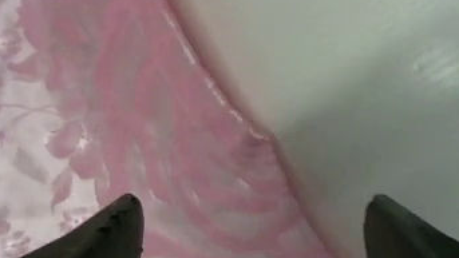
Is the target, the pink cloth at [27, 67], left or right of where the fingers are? left
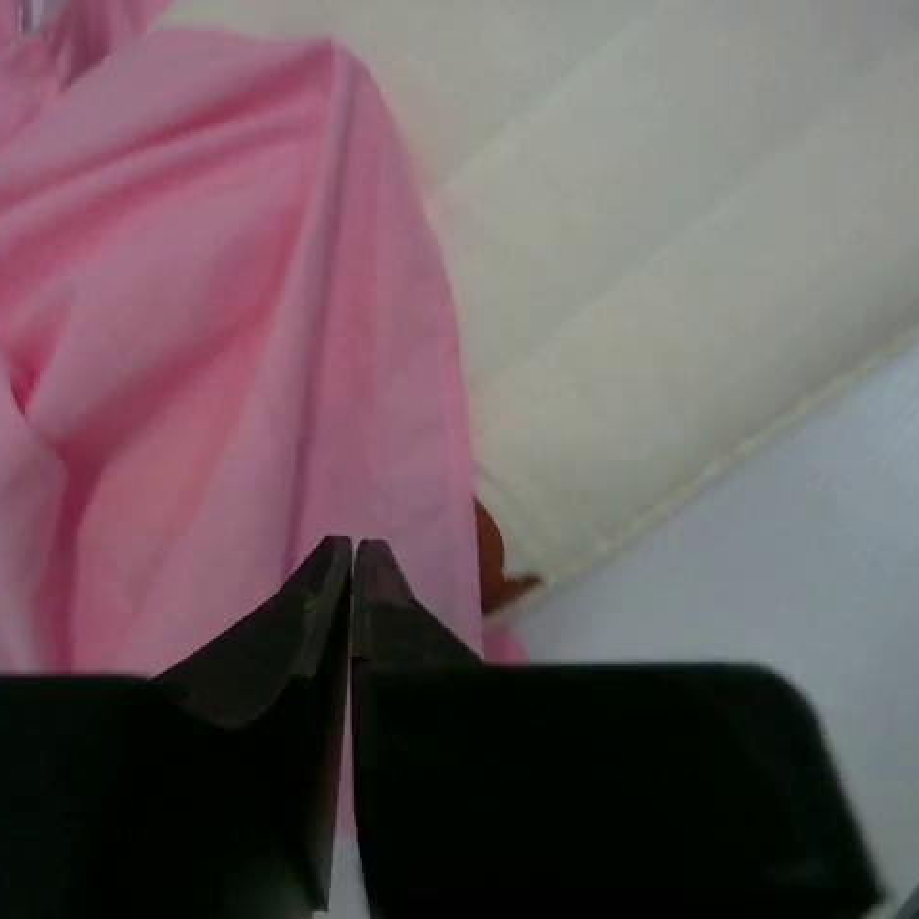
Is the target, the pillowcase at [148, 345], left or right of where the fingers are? left
